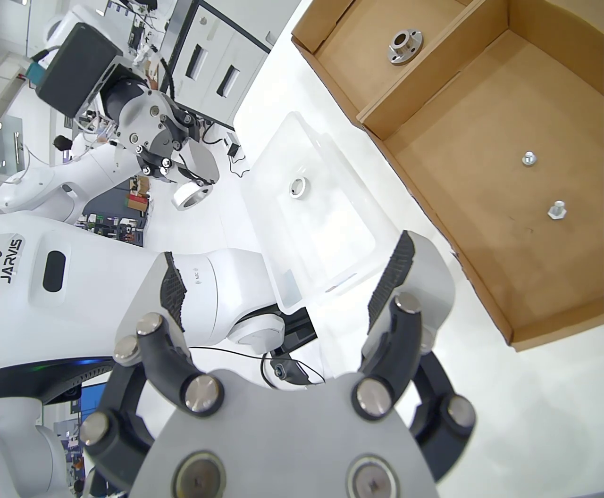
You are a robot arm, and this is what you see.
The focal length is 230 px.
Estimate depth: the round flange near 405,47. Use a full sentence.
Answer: Along the camera's viewing axis, the round flange near 405,47 is 324 mm out.
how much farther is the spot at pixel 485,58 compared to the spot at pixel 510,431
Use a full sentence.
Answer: Along the optical axis, the spot at pixel 485,58 is offset behind the spot at pixel 510,431 by 44 mm.
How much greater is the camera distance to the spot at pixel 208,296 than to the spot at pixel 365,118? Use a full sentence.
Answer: Relative to the camera, the spot at pixel 208,296 is deeper than the spot at pixel 365,118 by 161 mm.
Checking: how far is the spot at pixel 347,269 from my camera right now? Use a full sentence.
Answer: The distance from the camera to the spot at pixel 347,269 is 391 mm.
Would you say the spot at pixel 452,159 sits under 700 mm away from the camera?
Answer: yes
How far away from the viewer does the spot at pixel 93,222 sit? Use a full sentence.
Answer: Along the camera's viewing axis, the spot at pixel 93,222 is 3643 mm out.
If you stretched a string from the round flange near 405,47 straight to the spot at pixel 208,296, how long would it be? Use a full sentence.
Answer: The Euclidean distance from the round flange near 405,47 to the spot at pixel 208,296 measures 560 mm.
